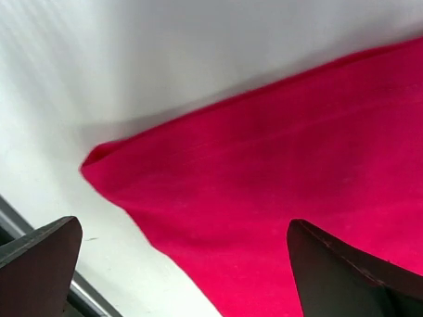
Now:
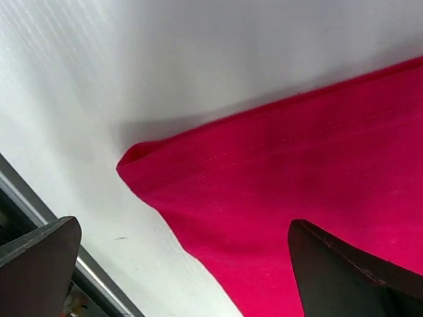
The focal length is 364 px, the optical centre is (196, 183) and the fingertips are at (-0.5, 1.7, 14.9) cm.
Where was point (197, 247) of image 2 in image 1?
[165, 243]
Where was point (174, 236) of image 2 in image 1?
[143, 234]
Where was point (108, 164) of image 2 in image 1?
[71, 166]
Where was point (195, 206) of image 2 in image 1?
[161, 202]
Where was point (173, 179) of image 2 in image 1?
[136, 177]
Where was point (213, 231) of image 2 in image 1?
[179, 226]
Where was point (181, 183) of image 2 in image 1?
[143, 180]
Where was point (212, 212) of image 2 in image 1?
[178, 208]
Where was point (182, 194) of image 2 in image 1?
[148, 191]
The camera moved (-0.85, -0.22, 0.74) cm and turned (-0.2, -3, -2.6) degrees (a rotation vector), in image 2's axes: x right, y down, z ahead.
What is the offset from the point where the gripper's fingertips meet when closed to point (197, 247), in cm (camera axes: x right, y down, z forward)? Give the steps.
Match in image 1: (165, 243)
Lens distortion: small
Without the rotation = (165, 243) rotated by (0.2, 3, 2.6) degrees = (181, 240)
Disparity in x = 181 - 197 = -16 px
Pixels from centre = 181 - 196 = -15 px
Depth = (focal length * move right - pixels from centre * move ahead) / disparity = (364 * (-0.85) - (-15) * 0.74) / (-16) = (-309.4 - (-11.1)) / (-16) = -298.3 / (-16) = 18.6 cm
Right of the camera = (x - centre x) * depth / focal length = (197 - 196) * 18.6 / 364 = 0.1 cm
Down from the camera = (y - centre y) * depth / focal length = (247 - 183) * 18.6 / 364 = 3.3 cm
Offset = (right, down, depth) - fingertips = (0.1, 3.3, 18.6) - (-0.5, 1.7, 14.9) = (0.6, 1.6, 3.7) cm
Between the fingers? no
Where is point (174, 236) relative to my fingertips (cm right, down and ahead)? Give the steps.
Match in image 1: (143, 234)
Lens distortion: small
Without the rotation = (143, 234) rotated by (0.2, 3, 2.6) degrees = (160, 230)
Disparity in x = 160 - 174 = -14 px
Pixels from centre = 160 - 196 = -36 px
Depth = (focal length * move right - pixels from centre * move ahead) / disparity = (364 * (-0.85) - (-36) * 0.74) / (-14) = (-309.4 - (-26.64)) / (-14) = -282.76 / (-14) = 20.2 cm
Right of the camera = (x - centre x) * depth / focal length = (174 - 196) * 20.2 / 364 = -1.2 cm
Down from the camera = (y - centre y) * depth / focal length = (236 - 183) * 20.2 / 364 = 2.9 cm
Offset = (right, down, depth) - fingertips = (-1.2, 2.9, 20.2) - (-0.5, 1.7, 14.9) = (-0.7, 1.2, 5.3) cm
Between the fingers? no
